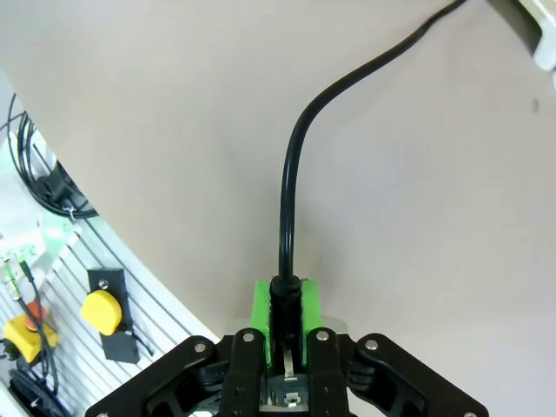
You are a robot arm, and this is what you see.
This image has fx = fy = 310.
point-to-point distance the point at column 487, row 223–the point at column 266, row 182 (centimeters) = 19.0
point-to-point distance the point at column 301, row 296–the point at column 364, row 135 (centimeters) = 14.9
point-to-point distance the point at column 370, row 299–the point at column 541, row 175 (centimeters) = 20.1
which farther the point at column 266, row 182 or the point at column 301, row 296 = point at column 266, row 182
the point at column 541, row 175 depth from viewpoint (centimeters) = 21.7
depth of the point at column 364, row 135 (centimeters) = 22.9
